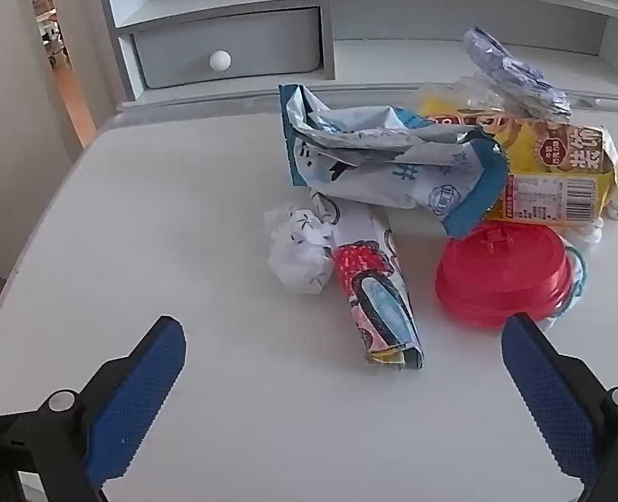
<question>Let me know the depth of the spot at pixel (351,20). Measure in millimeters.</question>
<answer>~488 millimeters.</answer>
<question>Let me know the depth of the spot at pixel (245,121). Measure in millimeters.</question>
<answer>~376 millimeters.</answer>
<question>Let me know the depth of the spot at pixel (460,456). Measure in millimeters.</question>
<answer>~165 millimeters.</answer>
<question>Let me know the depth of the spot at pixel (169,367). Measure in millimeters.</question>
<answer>~100 millimeters.</answer>
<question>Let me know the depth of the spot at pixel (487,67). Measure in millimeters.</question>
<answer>~258 millimeters.</answer>
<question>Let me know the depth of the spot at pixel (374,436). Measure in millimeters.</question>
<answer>~178 millimeters.</answer>
